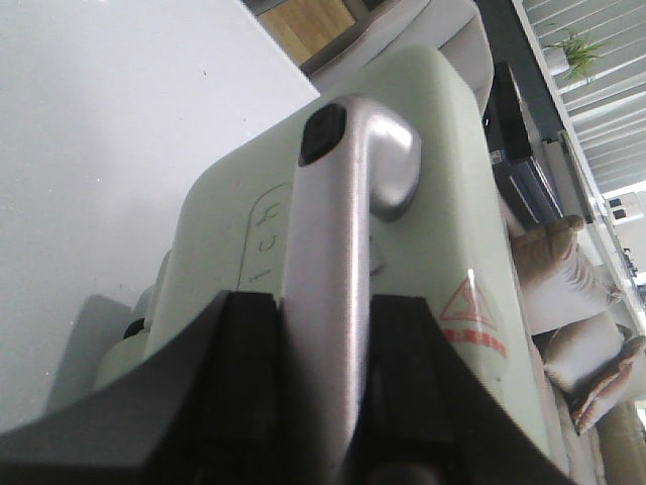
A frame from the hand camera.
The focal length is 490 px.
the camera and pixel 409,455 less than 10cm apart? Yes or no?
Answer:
yes
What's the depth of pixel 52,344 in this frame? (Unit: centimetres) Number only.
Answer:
27.6
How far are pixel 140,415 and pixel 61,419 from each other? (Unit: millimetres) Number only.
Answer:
10
